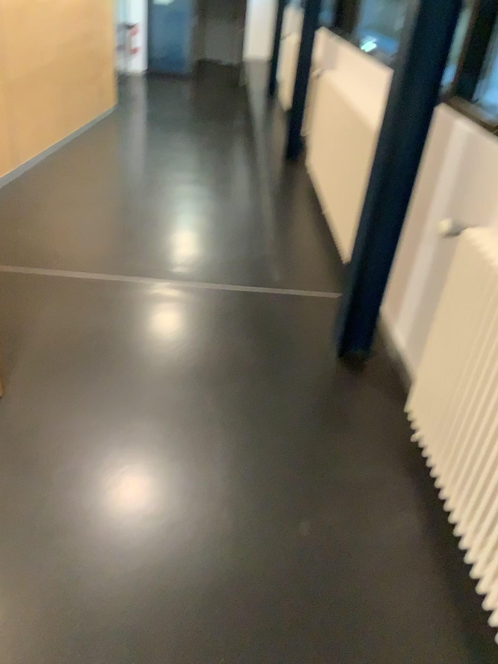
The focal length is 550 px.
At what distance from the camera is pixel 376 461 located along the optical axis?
6.60 feet

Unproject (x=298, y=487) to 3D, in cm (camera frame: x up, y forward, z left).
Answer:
(-55, 188, -17)

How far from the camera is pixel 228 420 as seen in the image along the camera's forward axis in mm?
2133

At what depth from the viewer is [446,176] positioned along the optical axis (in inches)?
80.5

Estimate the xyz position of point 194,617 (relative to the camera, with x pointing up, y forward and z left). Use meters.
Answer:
(-0.78, 1.46, 0.14)

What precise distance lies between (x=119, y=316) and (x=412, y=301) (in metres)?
1.37

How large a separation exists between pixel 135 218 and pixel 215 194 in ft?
2.97

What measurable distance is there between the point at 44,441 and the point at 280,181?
345cm

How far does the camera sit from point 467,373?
1.57 m

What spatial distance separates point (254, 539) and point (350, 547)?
0.30 metres

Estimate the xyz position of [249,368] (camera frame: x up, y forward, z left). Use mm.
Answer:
(-192, 2436, -4)

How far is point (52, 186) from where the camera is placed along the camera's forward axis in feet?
14.6

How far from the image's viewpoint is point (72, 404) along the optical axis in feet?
6.93

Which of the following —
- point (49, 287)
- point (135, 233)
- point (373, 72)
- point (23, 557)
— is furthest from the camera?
point (135, 233)

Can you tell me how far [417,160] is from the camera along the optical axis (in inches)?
89.1

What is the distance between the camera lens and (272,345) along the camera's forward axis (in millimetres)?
2611

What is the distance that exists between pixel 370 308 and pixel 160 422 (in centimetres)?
107

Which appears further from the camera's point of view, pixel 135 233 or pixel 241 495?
pixel 135 233

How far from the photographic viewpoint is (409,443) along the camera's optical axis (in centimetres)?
208

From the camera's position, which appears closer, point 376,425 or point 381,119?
point 381,119

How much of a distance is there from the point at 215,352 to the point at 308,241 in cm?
147

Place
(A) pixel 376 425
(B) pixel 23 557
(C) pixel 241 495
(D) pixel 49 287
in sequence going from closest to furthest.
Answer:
1. (B) pixel 23 557
2. (C) pixel 241 495
3. (A) pixel 376 425
4. (D) pixel 49 287
